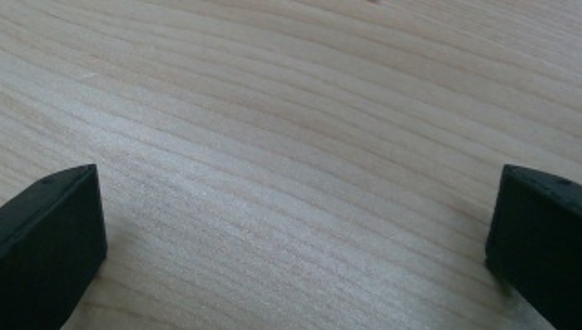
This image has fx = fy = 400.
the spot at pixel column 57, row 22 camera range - 124 mm
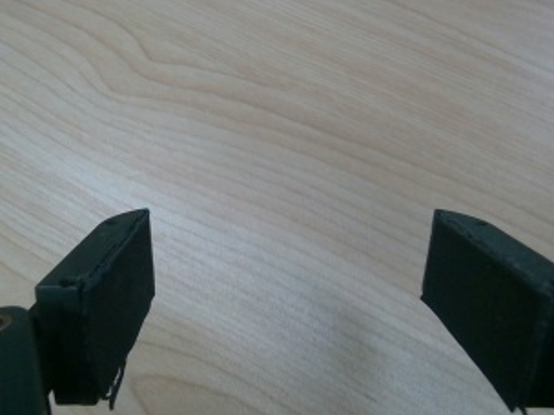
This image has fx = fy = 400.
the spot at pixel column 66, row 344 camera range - 64 mm
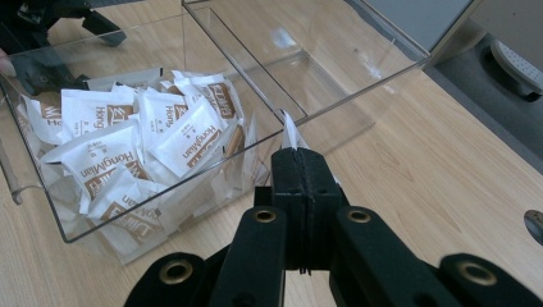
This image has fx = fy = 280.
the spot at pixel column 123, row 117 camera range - 223 mm
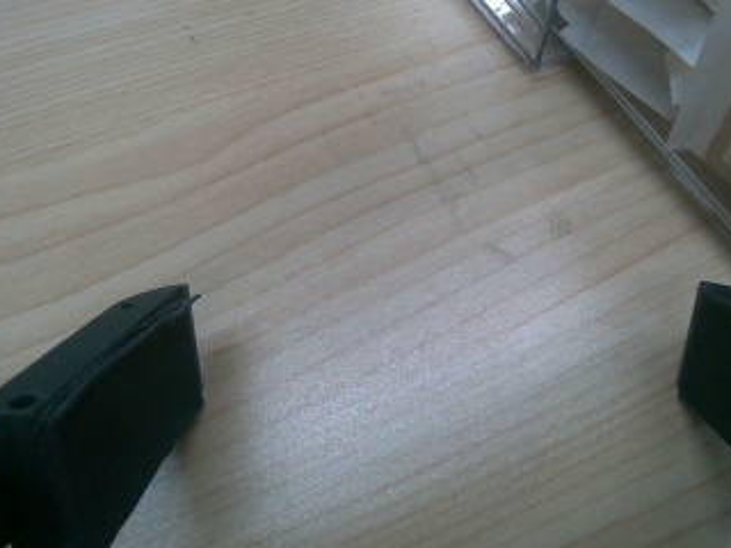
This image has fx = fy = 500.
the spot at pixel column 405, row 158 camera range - 158 mm
